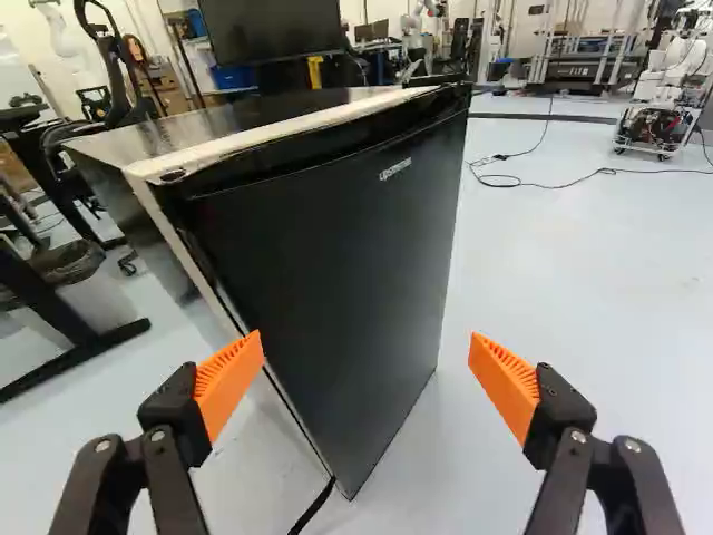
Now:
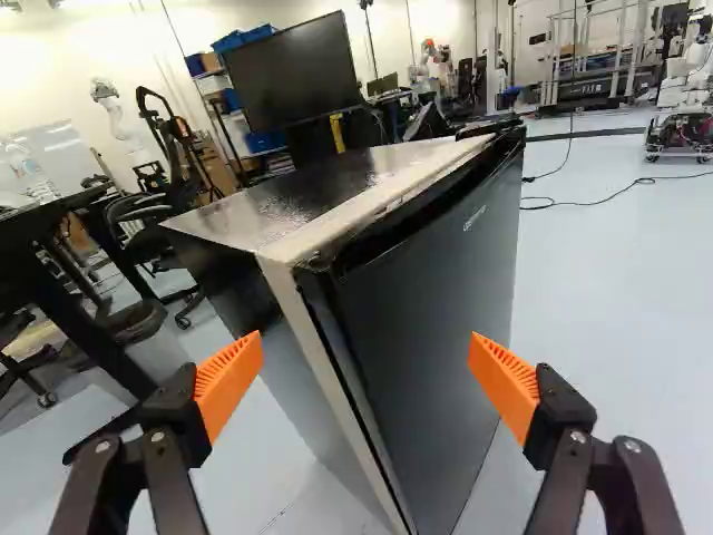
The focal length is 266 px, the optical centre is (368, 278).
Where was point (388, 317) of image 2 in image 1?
[272, 253]
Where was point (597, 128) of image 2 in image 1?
[576, 113]
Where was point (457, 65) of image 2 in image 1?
[453, 23]
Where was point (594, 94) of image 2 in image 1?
[580, 77]
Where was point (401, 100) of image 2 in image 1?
[390, 53]
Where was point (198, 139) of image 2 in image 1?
[155, 66]
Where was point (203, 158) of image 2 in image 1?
[160, 89]
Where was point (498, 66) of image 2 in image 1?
[494, 32]
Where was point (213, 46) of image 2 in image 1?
out of view
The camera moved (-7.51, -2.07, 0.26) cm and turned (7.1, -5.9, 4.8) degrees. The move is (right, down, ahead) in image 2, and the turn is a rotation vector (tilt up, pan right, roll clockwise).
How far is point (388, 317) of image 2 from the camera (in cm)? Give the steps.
Match in image 1: (272, 253)
Lens distortion: small
Corrected for the turn = (272, 253) rotated by (-7.1, 5.9, -4.8) degrees = (302, 293)
Disparity in x = 302 - 388 = -86 px
Pixels from centre = 302 - 368 = -66 px
Depth = (focal length * move right - pixels from centre * move ahead) / disparity = (266 * (-7.51) - (-66) * 0.26) / (-86) = (-1997.66 - (-17.16)) / (-86) = -1980.5 / (-86) = 23.0 cm
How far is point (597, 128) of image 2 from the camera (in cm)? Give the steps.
Match in image 1: (576, 113)
Lens distortion: small
Corrected for the turn = (576, 113) rotated by (-7.1, 5.9, -4.8) degrees = (592, 126)
Disparity in x = 592 - 597 = -5 px, too small to triangulate
Depth by eye: about 354.6 cm
